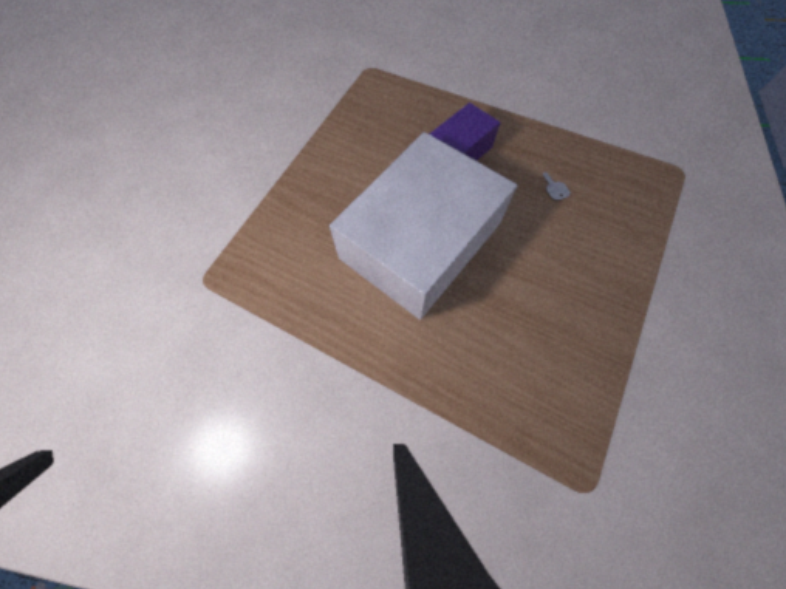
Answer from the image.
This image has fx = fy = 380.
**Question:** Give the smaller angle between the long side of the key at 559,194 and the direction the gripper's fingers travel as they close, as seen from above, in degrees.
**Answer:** 71

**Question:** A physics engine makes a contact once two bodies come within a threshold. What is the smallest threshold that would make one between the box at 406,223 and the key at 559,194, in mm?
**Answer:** 71

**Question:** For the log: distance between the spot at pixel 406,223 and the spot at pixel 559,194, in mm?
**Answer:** 209

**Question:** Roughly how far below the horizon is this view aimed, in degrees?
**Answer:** 68

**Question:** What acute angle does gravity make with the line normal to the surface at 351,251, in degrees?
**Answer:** 89

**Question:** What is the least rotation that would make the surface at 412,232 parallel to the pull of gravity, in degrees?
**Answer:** 90

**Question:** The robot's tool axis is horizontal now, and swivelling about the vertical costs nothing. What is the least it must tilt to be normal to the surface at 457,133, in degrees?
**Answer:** 90

